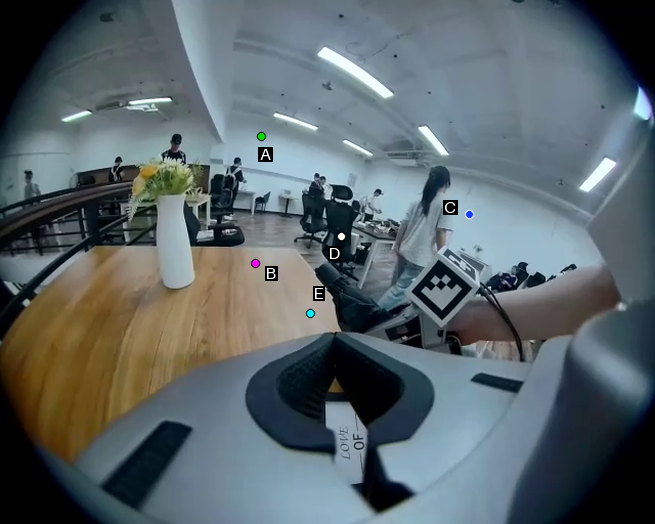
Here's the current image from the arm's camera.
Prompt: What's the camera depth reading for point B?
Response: 0.55 metres

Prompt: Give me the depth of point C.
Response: 3.48 metres

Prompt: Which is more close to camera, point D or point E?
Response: Point E

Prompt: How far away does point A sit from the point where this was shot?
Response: 4.06 metres

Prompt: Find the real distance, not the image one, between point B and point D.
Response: 1.30 metres

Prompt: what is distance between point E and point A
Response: 6.00 metres

